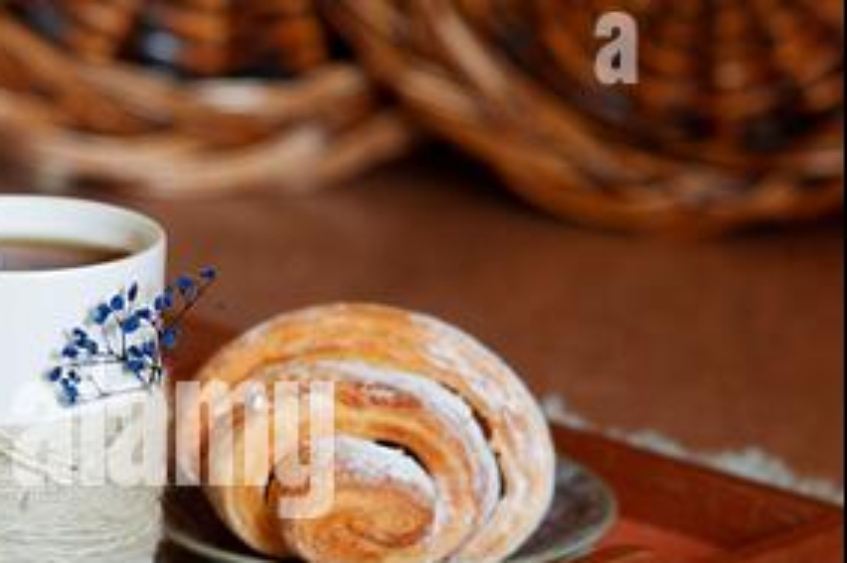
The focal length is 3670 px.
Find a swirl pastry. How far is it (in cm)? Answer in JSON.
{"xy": [368, 442], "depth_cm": 104.6}
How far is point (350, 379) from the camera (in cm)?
105.2
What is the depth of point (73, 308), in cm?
96.6
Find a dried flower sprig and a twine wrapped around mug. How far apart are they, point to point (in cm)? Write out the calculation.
Dried flower sprig: pixel (126, 341), depth ~ 97.7 cm
Twine wrapped around mug: pixel (13, 492), depth ~ 97.4 cm
Offset across the image ~ 5.0 cm
Depth offset = 97.7 - 97.4 = 0.3 cm
Total distance = sqrt(offset across the image**2 + depth offset**2) = sqrt(5.0**2 + 0.3**2) = 5.0 cm
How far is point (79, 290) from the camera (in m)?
0.965
